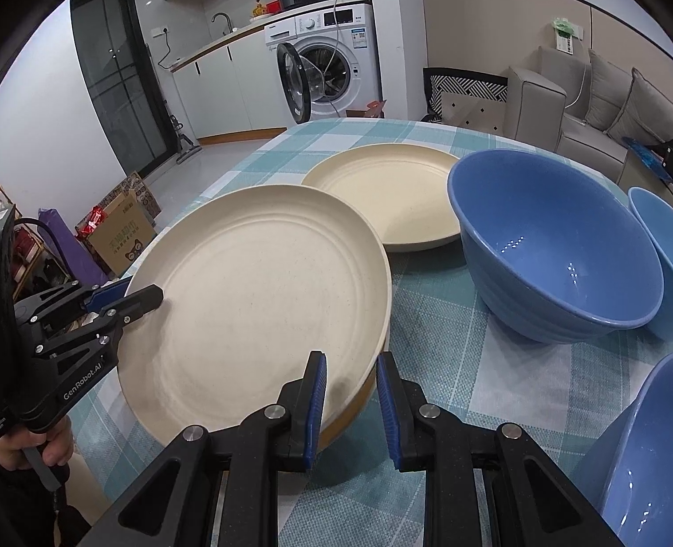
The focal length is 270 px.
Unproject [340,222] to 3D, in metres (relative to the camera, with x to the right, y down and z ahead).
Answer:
(0.003, -0.035, 0.189)

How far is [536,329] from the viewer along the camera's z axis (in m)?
0.117

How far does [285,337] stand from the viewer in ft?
0.532

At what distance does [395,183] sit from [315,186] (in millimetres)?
92

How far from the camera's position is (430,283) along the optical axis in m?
0.205

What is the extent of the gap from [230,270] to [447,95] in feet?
6.040

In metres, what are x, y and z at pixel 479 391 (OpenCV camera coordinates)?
(0.091, 0.073, 0.143)

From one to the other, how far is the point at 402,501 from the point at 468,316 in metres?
0.134

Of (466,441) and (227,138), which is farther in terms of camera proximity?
(227,138)

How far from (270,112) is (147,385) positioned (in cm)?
192.6

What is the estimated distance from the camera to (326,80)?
3.895ft

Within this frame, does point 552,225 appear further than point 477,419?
Yes

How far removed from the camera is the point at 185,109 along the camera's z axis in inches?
73.33

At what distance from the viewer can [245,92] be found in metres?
1.541

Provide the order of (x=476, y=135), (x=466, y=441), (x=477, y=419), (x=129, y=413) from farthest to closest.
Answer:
(x=476, y=135) > (x=129, y=413) > (x=477, y=419) > (x=466, y=441)

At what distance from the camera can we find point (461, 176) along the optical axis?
0.522ft

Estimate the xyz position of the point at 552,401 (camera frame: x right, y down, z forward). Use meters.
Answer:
(0.145, 0.083, 0.123)

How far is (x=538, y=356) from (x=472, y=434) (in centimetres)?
13.1

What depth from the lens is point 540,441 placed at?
4.31 inches

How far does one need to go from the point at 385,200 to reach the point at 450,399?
209 mm

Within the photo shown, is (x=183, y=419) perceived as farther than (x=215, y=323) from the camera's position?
No

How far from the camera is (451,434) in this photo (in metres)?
0.062

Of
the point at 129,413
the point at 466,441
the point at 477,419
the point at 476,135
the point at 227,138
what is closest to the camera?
the point at 466,441
